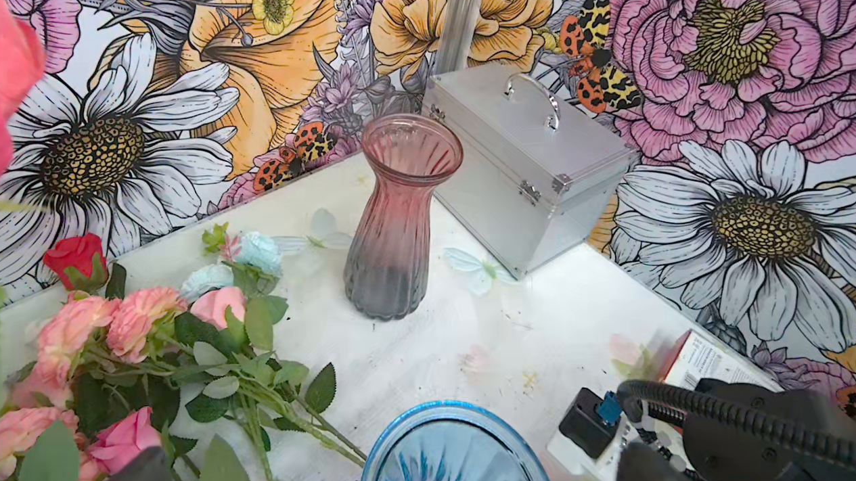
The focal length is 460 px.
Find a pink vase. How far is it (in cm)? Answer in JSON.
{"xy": [411, 148], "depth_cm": 44.4}
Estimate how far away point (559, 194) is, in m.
0.534
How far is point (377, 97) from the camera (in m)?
0.771
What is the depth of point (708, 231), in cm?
63.4
